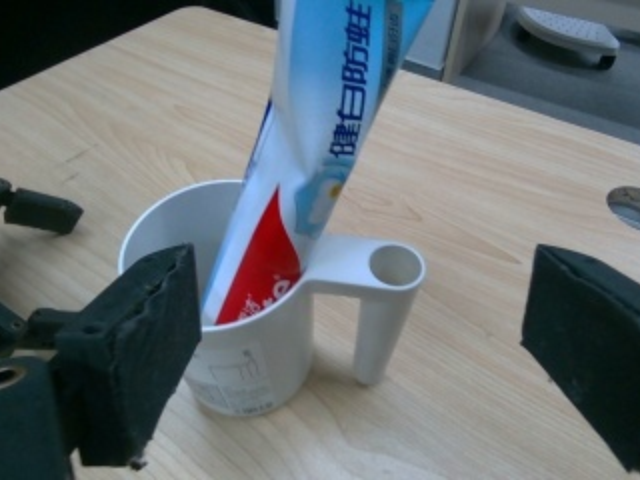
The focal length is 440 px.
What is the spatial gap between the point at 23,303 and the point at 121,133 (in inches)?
6.80

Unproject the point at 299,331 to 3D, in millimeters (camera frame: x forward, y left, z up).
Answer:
(179, 9, -37)

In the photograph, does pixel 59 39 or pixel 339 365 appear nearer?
pixel 339 365

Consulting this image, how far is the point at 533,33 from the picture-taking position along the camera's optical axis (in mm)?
1732

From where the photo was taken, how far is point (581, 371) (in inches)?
3.05

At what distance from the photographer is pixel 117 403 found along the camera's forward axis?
0.063m

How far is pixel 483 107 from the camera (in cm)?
40.7

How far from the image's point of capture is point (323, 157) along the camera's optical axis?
0.128 meters

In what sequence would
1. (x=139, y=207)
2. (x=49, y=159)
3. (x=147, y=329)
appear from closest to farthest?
(x=147, y=329) → (x=139, y=207) → (x=49, y=159)

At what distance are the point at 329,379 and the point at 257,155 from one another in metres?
0.135

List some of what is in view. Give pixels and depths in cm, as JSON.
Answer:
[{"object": "cup", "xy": [243, 331], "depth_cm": 15.2}]

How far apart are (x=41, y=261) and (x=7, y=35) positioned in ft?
4.222

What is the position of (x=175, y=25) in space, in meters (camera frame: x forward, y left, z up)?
(0.525, 0.175, 0.260)

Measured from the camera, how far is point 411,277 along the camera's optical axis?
0.550 ft

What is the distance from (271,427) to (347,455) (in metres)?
0.040

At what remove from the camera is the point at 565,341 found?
81mm

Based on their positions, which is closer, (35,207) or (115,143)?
(35,207)

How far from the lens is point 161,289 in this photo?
7.6 centimetres
